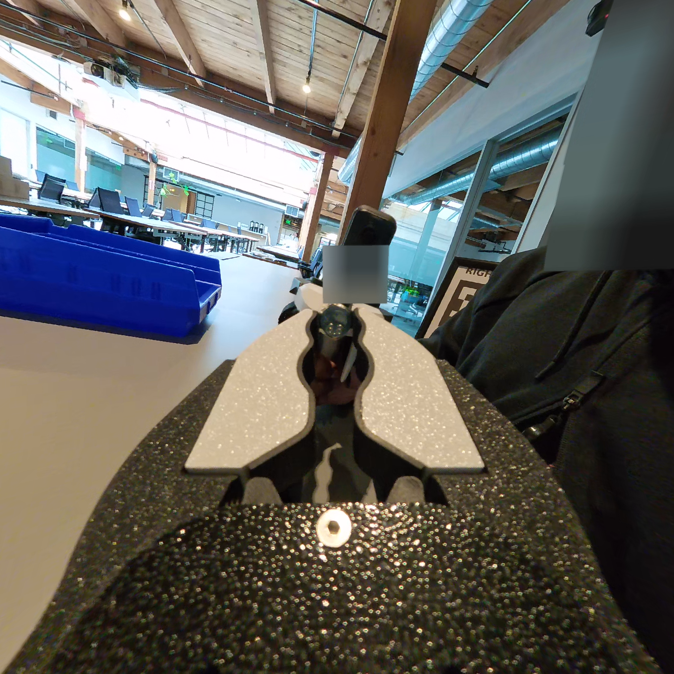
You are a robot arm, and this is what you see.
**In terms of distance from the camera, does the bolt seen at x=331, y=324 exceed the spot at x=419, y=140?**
nope

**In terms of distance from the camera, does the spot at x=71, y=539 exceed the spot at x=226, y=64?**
nope

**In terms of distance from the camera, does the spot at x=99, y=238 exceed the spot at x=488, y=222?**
nope

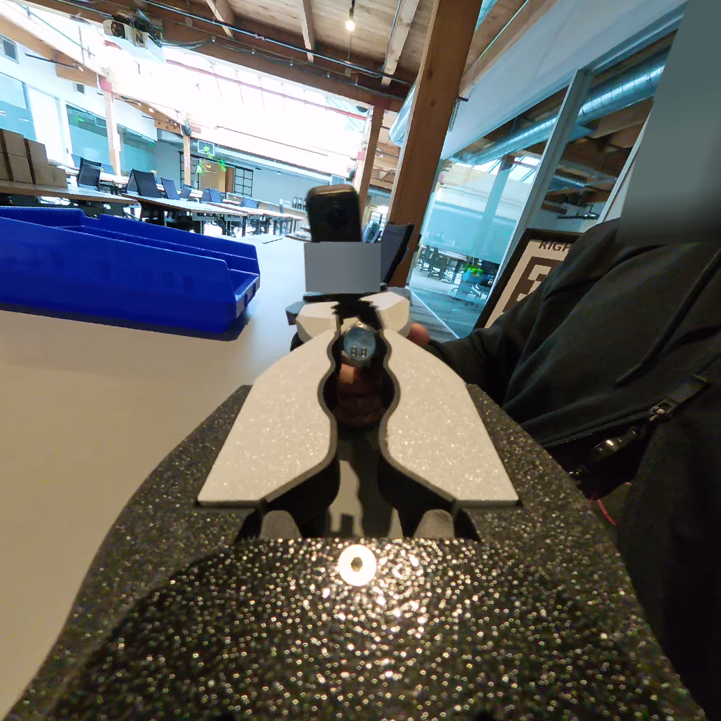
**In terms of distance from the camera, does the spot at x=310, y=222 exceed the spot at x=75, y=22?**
nope

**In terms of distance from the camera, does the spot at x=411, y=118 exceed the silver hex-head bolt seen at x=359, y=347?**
yep

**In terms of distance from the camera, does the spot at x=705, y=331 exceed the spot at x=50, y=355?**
nope

